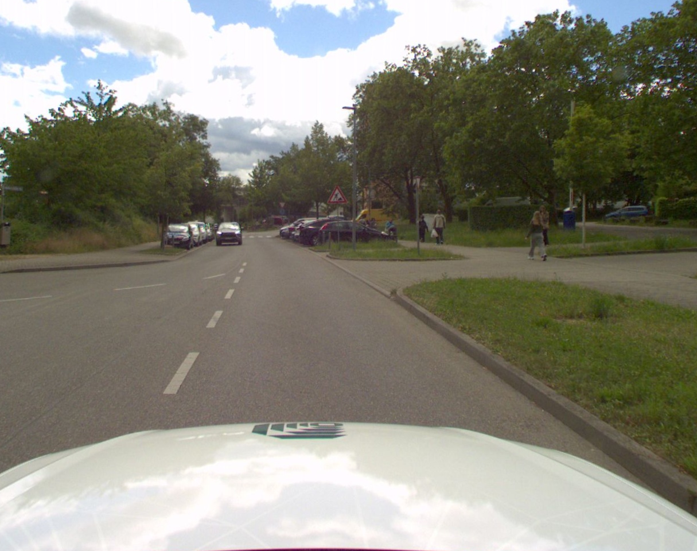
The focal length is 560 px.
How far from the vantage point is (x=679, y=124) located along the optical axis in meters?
25.7

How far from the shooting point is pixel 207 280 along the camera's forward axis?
13.9 meters

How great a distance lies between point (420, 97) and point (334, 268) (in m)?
37.7

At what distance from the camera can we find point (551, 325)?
23.6 feet

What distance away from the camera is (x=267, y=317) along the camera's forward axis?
866 cm

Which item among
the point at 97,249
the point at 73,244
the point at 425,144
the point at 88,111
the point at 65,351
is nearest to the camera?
the point at 65,351

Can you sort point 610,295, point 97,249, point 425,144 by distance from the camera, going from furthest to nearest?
point 425,144, point 97,249, point 610,295

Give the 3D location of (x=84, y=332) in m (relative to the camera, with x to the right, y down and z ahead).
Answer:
(-3.66, 0.78, 7.43)

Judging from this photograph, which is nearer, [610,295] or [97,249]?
[610,295]

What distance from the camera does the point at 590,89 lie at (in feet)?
113

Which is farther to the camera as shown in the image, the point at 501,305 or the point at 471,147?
the point at 471,147

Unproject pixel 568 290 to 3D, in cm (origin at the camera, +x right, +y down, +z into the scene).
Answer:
(380, 21, 1037)

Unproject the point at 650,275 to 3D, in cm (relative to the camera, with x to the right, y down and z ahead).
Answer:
(714, -9, 1430)

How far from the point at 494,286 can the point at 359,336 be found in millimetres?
3963

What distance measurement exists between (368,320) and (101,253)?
1953 centimetres

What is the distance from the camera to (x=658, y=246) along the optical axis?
21.1 m

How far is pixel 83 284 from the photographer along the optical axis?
517 inches

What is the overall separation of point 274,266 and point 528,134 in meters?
19.4

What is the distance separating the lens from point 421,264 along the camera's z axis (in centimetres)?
1805

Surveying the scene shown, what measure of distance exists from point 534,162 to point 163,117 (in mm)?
44271

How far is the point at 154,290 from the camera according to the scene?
1200 cm

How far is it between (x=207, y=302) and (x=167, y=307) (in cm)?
83

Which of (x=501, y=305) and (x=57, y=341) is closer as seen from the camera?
(x=57, y=341)
